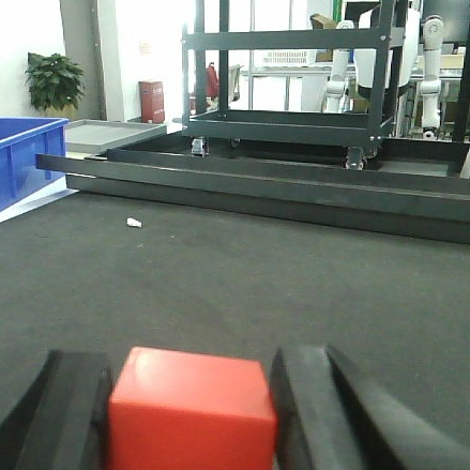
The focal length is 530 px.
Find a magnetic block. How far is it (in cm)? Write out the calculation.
Location: (193, 423)
Edges: (109, 429), (273, 441)
Apparent size = sqrt((273 - 109)**2 + (441 - 429)**2) = 164 px
Real size ~ 3.2 cm
Distance from the camera = focal length * real size / apparent size = 530 * 3.2 / 164 = 10.3 cm
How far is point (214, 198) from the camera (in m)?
1.104
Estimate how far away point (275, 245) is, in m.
0.924
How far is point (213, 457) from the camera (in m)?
0.103
